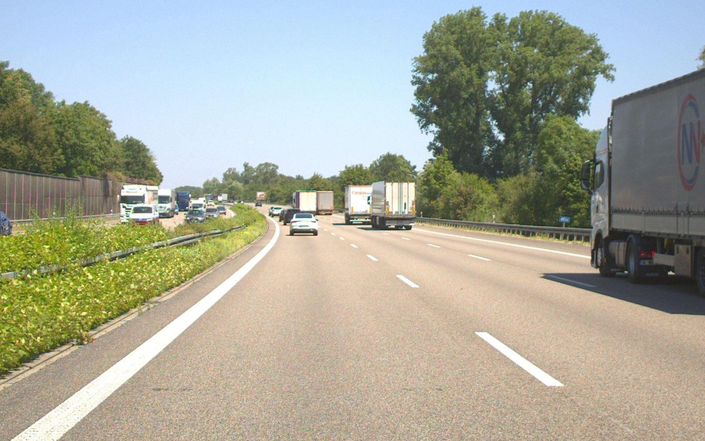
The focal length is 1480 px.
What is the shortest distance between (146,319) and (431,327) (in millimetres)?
4131

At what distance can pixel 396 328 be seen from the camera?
1962 cm

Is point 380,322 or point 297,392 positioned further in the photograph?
point 380,322

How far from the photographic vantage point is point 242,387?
13092 mm

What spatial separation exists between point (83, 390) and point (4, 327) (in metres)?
1.60

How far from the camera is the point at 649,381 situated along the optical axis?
13.6m

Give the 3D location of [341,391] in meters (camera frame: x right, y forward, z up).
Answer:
(-0.09, 12.73, -1.46)

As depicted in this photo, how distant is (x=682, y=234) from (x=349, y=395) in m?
17.5

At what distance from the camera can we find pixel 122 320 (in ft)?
70.4

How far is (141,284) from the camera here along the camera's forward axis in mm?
24909

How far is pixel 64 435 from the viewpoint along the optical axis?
10130 millimetres

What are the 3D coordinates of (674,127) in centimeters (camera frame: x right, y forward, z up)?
(644, 2971, 184)

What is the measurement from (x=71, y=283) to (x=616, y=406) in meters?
11.5

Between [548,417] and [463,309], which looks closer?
[548,417]

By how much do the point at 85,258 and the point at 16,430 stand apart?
14961 millimetres

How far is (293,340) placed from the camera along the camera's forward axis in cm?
1791

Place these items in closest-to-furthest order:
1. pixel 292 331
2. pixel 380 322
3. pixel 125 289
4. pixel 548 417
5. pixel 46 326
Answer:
pixel 548 417
pixel 46 326
pixel 292 331
pixel 380 322
pixel 125 289

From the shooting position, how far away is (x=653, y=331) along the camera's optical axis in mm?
19363

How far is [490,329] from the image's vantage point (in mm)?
19699

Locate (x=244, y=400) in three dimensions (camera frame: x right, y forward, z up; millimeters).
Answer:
(-884, 12159, -1467)

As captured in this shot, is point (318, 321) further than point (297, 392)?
Yes

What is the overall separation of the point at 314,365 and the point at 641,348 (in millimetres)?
4351

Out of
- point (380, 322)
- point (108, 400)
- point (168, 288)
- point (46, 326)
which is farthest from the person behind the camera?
point (168, 288)
